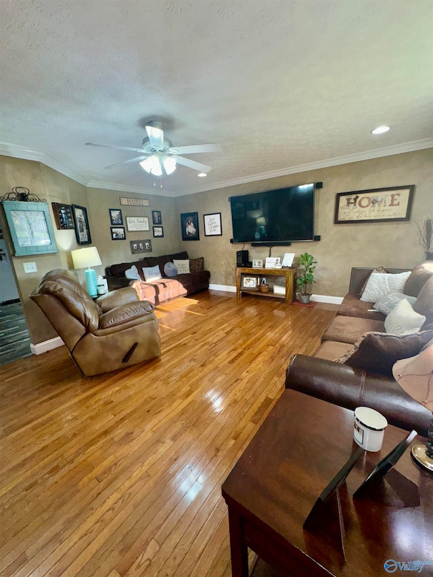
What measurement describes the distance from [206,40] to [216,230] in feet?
13.0

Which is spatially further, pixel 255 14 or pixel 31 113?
pixel 31 113

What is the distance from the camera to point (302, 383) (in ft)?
4.06

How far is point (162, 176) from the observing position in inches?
162

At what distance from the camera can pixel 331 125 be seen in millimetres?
2457

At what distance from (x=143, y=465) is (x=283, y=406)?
1026 millimetres

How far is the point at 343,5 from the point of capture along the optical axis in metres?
1.15

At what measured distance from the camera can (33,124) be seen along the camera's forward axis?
6.86ft

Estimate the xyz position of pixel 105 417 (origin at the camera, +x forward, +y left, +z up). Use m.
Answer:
(1.80, 0.89, -1.04)

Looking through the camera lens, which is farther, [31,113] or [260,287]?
[260,287]

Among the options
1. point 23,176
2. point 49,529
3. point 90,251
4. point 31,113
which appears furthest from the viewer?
point 90,251

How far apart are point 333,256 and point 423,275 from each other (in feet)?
5.57

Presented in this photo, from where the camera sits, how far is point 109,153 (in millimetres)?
2893

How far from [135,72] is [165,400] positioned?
247 cm

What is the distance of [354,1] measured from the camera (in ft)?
3.73

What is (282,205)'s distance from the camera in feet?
13.7

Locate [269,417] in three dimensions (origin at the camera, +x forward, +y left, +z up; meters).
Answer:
(1.00, -0.24, -0.58)

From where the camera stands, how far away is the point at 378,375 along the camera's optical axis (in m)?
1.13

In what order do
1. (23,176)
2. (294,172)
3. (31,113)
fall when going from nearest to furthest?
(31,113) → (23,176) → (294,172)

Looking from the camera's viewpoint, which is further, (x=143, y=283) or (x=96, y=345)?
(x=143, y=283)

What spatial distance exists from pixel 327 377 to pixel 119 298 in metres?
2.51

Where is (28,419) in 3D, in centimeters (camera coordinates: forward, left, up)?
(181, 152, -106)

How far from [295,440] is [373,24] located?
7.22ft
